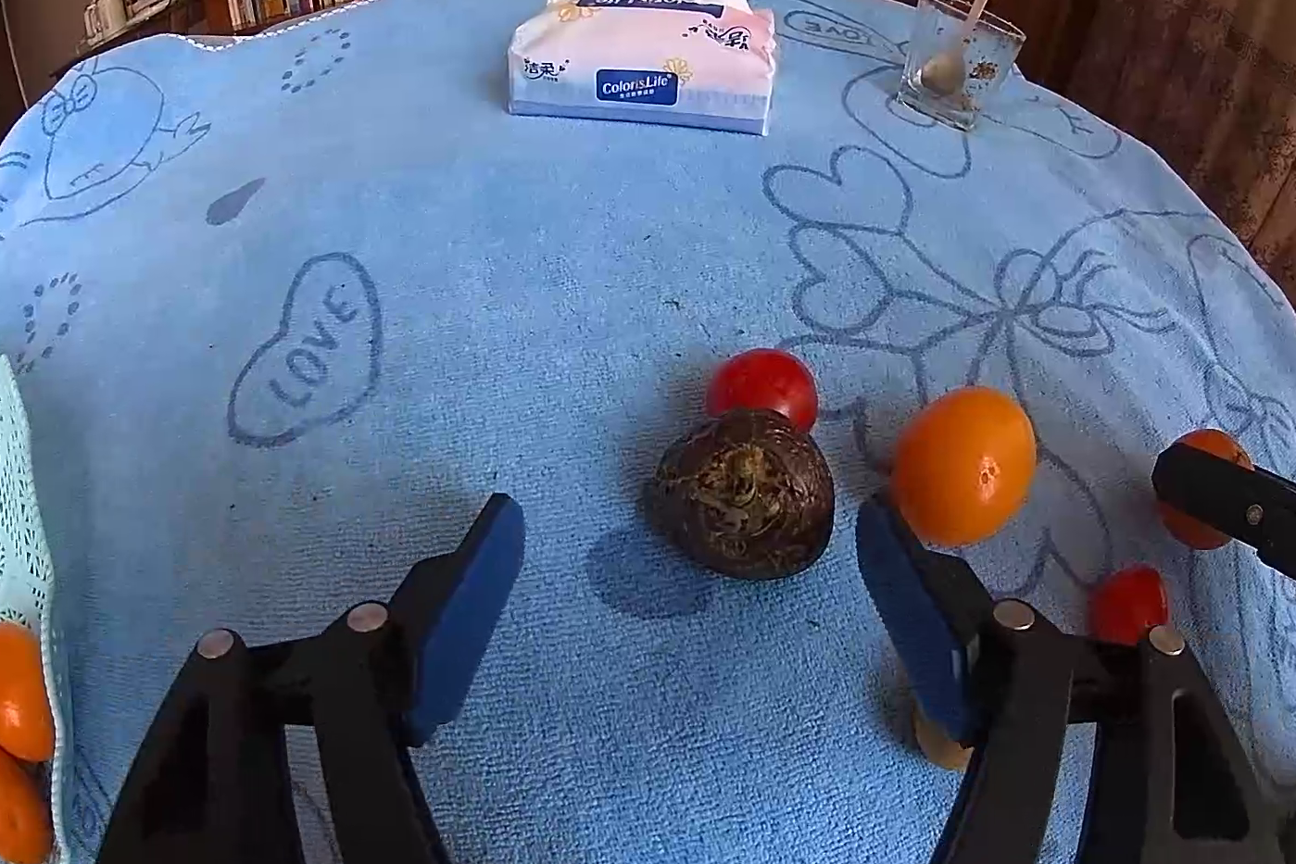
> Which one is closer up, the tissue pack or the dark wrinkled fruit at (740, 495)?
the dark wrinkled fruit
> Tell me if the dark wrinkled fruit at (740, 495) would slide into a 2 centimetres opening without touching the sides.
no
